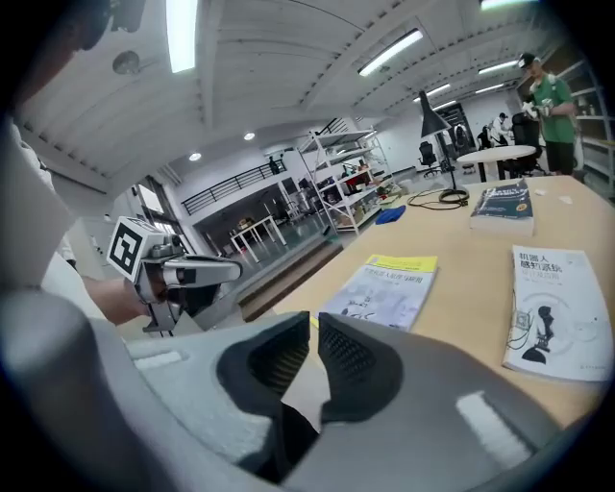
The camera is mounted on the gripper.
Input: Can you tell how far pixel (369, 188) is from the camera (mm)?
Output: Around 2807 mm.
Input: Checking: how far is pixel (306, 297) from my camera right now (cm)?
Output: I'd estimate 42.4 cm.
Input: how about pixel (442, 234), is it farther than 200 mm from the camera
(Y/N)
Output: Y
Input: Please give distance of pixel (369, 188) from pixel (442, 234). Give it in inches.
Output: ~110.7 in
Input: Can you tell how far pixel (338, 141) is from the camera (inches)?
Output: The depth is 107.5 in.
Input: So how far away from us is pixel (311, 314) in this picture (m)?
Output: Approximately 0.346 m.
